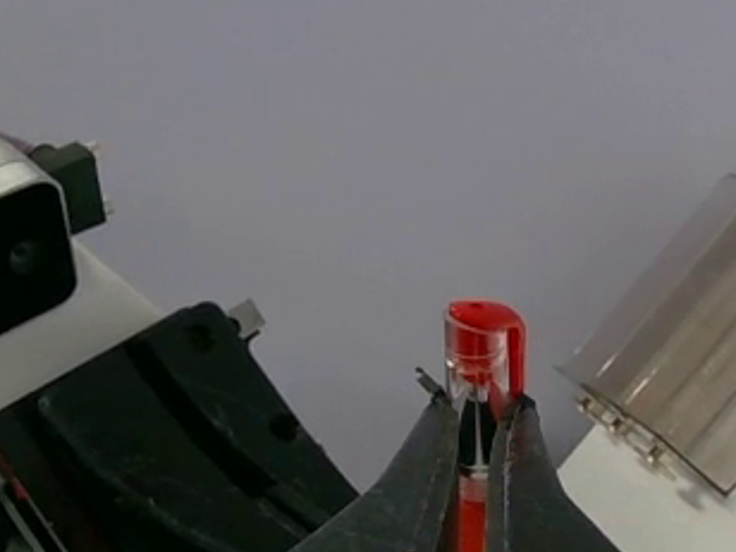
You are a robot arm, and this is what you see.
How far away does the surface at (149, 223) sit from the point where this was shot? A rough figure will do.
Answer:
31 in
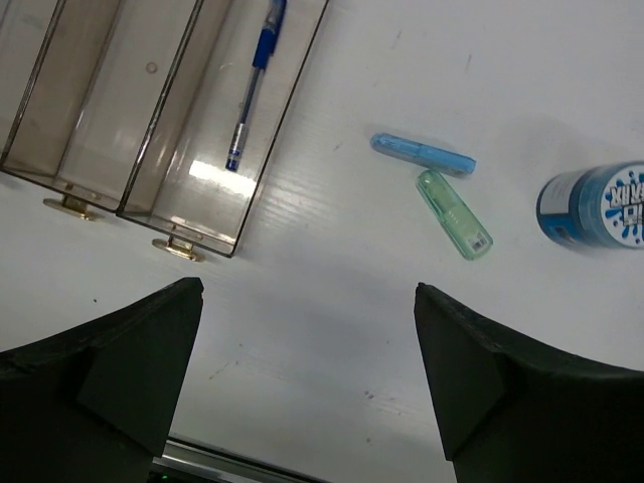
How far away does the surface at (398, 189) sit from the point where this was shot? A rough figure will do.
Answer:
13 in
